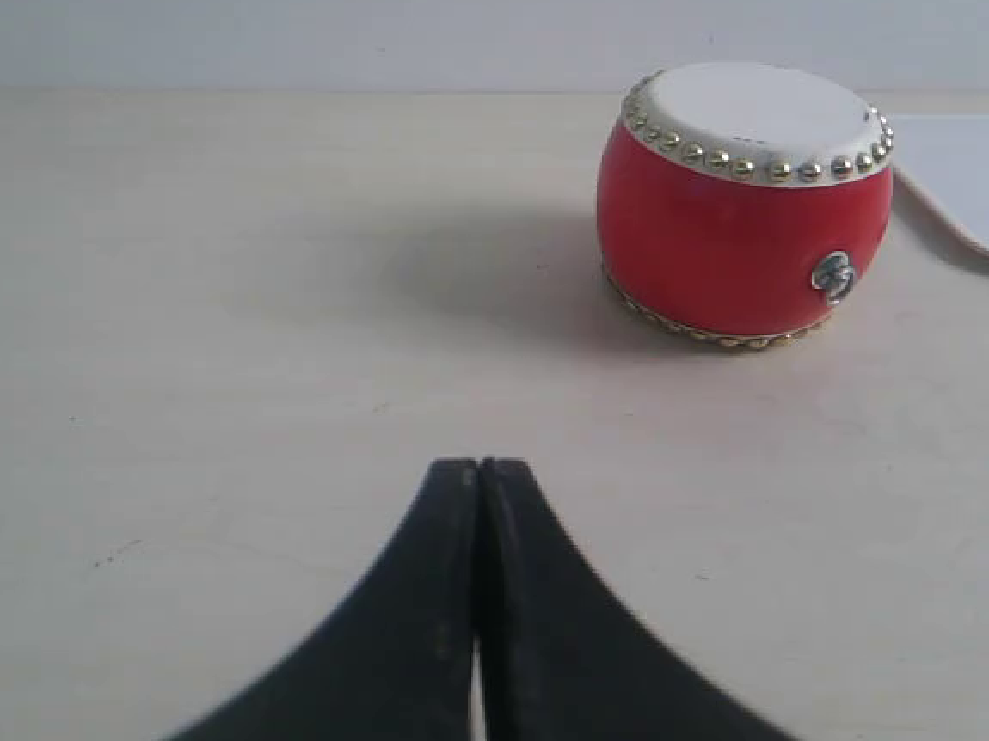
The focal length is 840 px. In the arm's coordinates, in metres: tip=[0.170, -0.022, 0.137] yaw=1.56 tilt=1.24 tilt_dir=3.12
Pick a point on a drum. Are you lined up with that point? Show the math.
Drum: pixel (740, 205)
Spot straight below the gripper: below the picture
Error right in the picture ≈ 0.110 m
Error up in the picture ≈ 0.227 m
Picture right, in the arm's axes = (cos(yaw), sin(yaw)) = (cos(1.56), sin(1.56)) = (0.011, 1.000)
Picture up, in the arm's axes = (-sin(yaw), cos(yaw)) = (-1.000, 0.011)
Move = error right × picture right + error up × picture up = 0.110 × (0.011, 1.000) + 0.227 × (-1.000, 0.011) = (-0.226, 0.112) m
New position = tip + move = (0.170, -0.022) + (-0.226, 0.112) = (-0.056, 0.090) m
Length of the move = √((-0.226)² + 0.112²) = 0.252 m
Lined up (within 0.02 m)? 0.252 ≥ 0.02, so no
